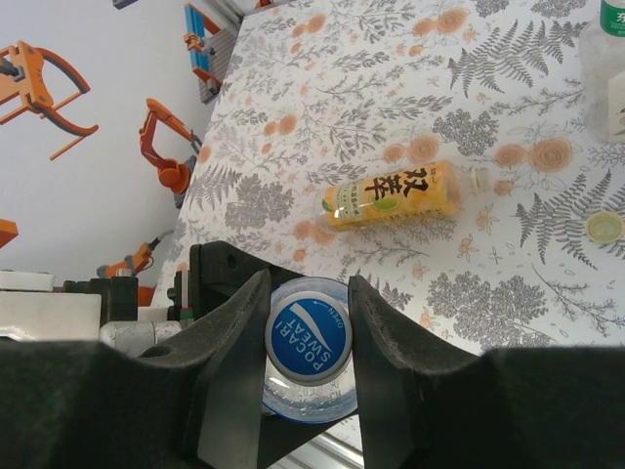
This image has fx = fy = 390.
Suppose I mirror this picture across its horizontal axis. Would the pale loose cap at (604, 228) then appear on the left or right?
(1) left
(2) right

2

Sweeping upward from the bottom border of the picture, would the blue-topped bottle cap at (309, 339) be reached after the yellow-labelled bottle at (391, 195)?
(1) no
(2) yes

1

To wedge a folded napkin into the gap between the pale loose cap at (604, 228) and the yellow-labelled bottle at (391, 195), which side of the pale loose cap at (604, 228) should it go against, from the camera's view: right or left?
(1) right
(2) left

2

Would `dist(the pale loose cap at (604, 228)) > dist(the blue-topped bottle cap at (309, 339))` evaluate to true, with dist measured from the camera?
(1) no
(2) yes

2

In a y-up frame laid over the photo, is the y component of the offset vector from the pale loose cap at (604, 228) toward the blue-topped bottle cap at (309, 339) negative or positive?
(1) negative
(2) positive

1

